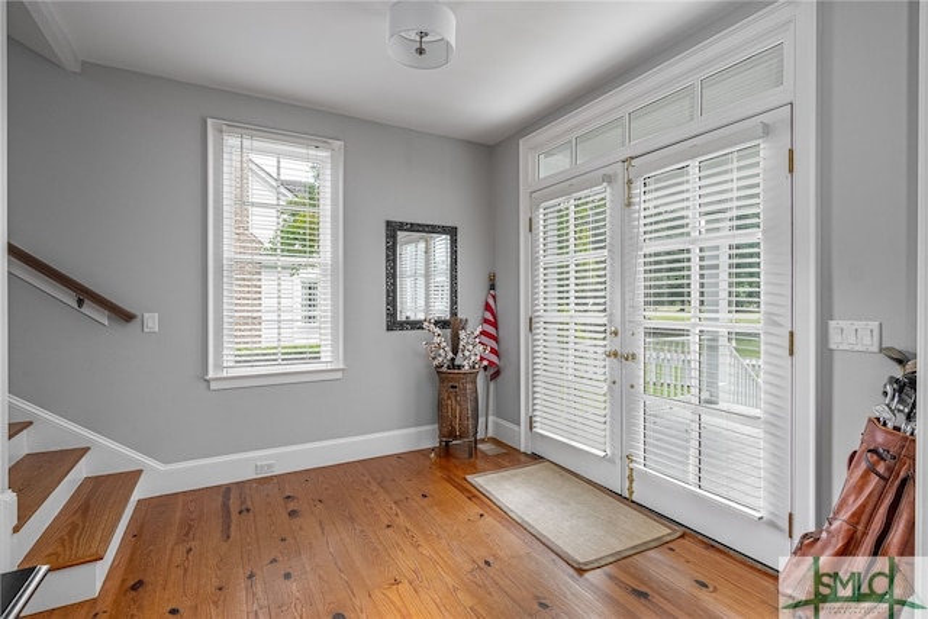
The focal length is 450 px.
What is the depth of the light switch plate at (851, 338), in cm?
183.0
